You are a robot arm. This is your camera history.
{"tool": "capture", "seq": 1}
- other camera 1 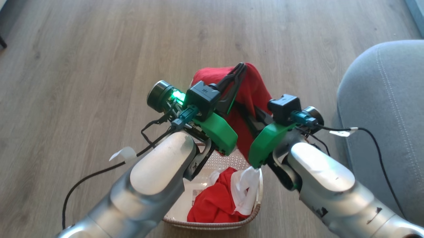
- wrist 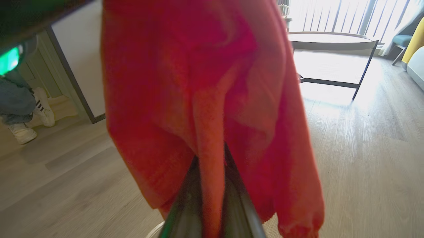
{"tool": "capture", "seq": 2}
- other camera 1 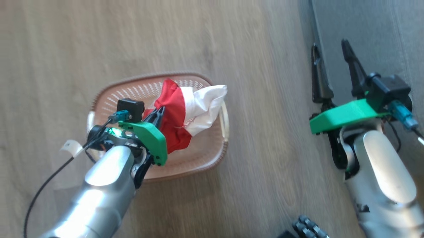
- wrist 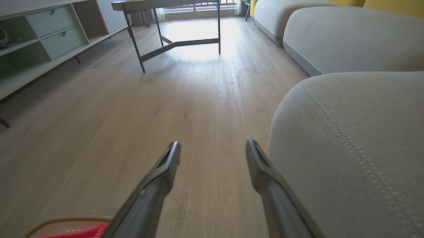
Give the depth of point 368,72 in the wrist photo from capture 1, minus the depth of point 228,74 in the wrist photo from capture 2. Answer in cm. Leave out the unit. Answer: 58.3
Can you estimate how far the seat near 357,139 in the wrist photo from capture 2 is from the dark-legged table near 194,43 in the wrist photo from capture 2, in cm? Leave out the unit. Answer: 141.2
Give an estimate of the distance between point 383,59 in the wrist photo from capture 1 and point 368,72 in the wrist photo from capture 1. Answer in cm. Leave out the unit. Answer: 79.5
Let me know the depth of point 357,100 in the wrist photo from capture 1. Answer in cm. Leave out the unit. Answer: 123.1
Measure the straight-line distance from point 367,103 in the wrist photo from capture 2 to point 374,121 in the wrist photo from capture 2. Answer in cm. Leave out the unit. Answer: 3.8
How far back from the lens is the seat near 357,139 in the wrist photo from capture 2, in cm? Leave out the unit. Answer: 20.8
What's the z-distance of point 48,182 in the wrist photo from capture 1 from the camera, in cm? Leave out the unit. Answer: 75.0
